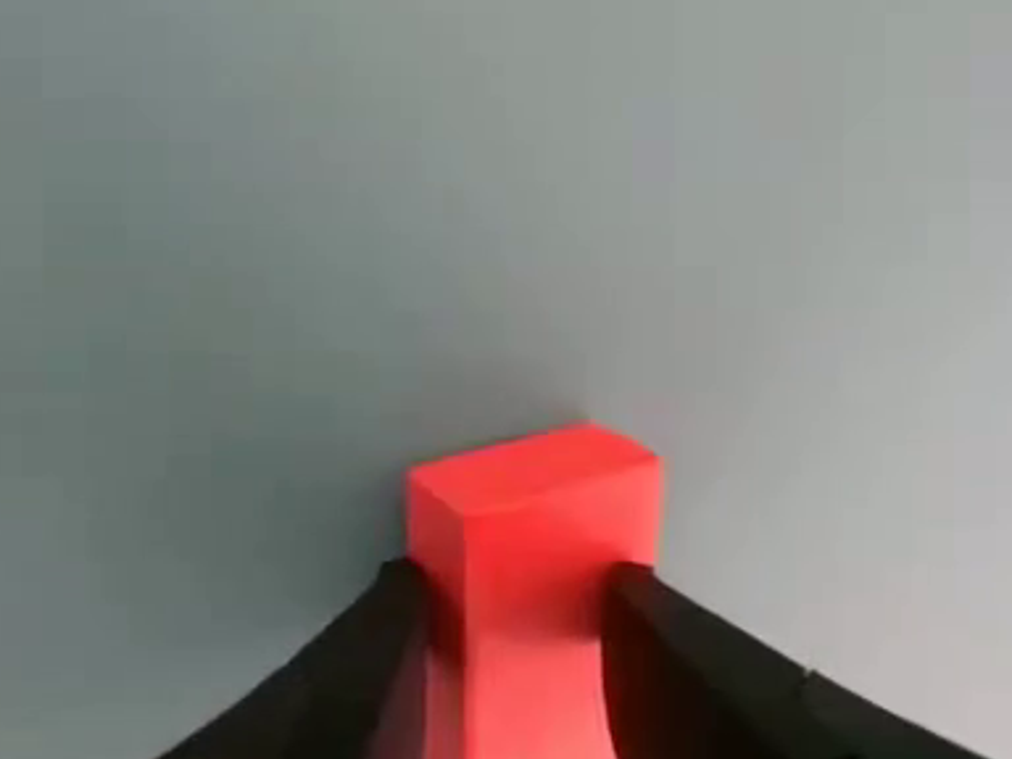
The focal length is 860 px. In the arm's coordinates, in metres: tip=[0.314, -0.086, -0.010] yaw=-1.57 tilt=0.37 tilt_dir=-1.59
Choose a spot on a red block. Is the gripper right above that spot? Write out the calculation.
Red block: pixel (525, 641)
Where the gripper would land: (509, 593)
Error right in the picture ≈ -0.002 m
Error up in the picture ≈ 0.000 m
Picture right, in the arm's axes = (cos(yaw), sin(yaw)) = (cos(-1.57), sin(-1.57)) = (0.001, -1.000)
Picture up, in the arm's axes = (-sin(yaw), cos(yaw)) = (1.000, 0.001)
Move = error right × picture right + error up × picture up = -0.002 × (0.001, -1.000) + 0.000 × (1.000, 0.001) = (0.000, 0.002) m
New position = tip + move = (0.314, -0.086) + (0.000, 0.002) = (0.314, -0.084) m
Length of the move = √(0.000² + 0.002²) = 0.002 m
Lined up (within 0.02 m)? 0.002 < 0.02, so yes
